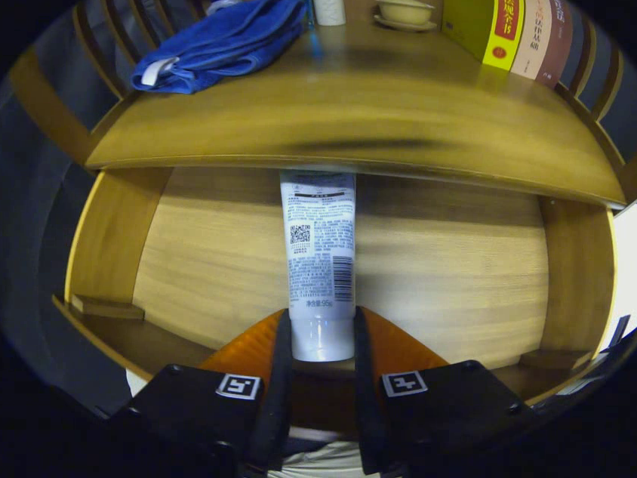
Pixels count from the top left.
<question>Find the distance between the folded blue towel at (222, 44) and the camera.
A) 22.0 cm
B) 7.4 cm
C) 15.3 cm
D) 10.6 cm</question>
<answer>C</answer>
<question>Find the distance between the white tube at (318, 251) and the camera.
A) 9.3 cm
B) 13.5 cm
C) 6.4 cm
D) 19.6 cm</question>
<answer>B</answer>
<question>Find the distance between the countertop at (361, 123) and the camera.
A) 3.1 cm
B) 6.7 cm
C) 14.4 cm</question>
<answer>C</answer>
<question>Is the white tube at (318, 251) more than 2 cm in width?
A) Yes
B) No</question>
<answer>A</answer>
